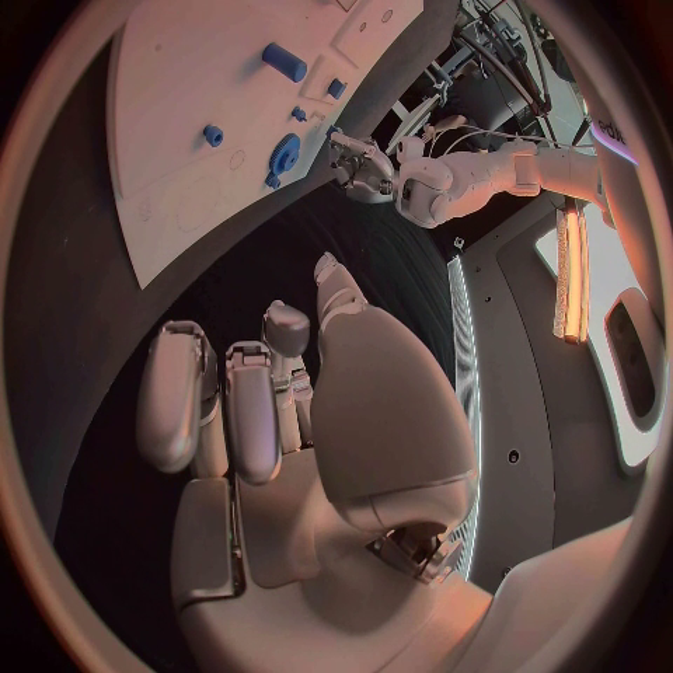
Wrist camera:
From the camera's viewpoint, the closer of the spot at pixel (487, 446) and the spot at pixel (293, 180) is the spot at pixel (293, 180).
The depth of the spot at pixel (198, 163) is 124 mm.
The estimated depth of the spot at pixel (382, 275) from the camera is 1302 mm.
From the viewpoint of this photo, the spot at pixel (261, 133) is 170 mm away.
